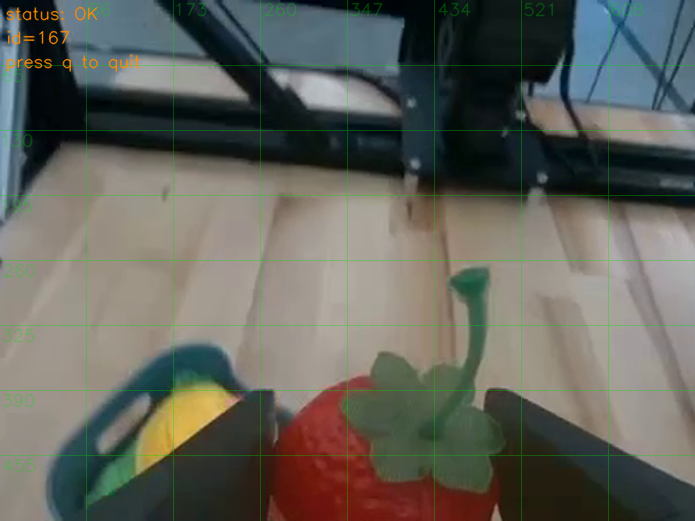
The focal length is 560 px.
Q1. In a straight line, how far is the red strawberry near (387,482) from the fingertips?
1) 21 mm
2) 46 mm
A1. 1

